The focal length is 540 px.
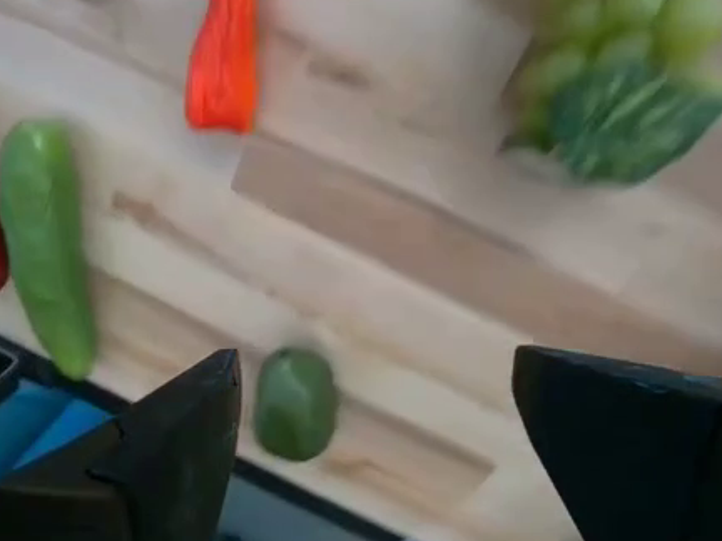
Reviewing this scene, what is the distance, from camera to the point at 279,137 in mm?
276

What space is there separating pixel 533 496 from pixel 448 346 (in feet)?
0.41

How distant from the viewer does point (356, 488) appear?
0.37 meters

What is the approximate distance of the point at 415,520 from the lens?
377 mm

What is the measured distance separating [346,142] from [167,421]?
21.9cm

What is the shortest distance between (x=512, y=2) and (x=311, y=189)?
0.13 meters

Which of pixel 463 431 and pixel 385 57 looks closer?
pixel 385 57

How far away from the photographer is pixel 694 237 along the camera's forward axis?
0.27 metres

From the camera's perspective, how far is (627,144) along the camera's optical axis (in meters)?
0.20

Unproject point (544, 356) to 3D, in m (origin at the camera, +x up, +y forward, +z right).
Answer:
(-0.015, 0.092, 0.031)

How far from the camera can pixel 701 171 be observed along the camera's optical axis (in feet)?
0.85

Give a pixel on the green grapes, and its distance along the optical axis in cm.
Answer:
(620,67), 19.0 cm

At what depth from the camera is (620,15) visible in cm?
18.7

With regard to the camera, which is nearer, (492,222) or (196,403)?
(196,403)

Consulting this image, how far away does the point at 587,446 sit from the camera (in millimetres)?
82

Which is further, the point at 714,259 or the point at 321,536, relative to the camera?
the point at 321,536

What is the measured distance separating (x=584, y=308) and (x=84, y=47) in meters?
0.29

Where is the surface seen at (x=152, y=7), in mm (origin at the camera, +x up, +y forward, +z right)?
(128, 257, -102)
